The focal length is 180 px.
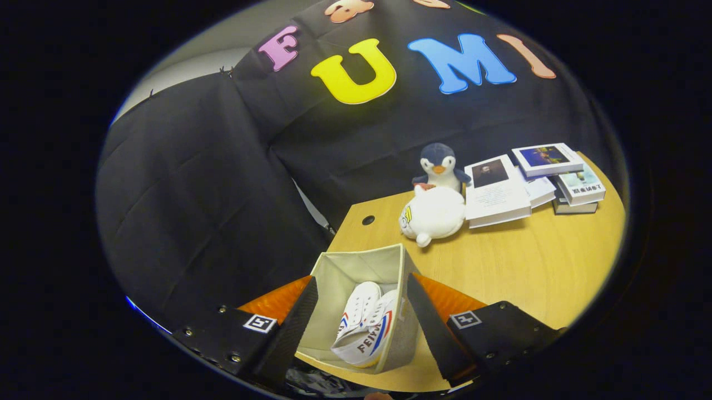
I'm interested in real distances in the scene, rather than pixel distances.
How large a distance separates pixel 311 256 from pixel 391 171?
0.704m

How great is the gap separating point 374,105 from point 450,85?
0.325 meters

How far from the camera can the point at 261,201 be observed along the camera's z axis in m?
0.836

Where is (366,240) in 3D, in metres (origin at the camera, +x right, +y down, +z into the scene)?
(0.019, 0.136, 0.642)

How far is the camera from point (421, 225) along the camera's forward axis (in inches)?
17.44

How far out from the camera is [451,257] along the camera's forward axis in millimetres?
397

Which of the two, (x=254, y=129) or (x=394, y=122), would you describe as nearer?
(x=394, y=122)

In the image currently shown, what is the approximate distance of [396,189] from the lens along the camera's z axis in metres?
0.862

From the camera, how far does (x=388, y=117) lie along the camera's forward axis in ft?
2.145

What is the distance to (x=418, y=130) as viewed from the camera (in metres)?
0.652

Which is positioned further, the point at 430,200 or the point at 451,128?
the point at 451,128

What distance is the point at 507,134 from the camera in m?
0.488

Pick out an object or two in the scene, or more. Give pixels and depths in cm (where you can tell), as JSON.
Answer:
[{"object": "open-topped beige fabric storage box", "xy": [356, 272], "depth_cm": 39.5}, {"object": "light wooden table", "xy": [528, 266]}]

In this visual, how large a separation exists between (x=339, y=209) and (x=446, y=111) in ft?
2.702

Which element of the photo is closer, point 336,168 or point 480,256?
point 480,256

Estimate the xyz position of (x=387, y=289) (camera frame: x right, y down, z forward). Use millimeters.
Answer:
(62, 221, 386)

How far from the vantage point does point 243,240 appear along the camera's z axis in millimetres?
724

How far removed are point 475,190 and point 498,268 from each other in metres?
0.259
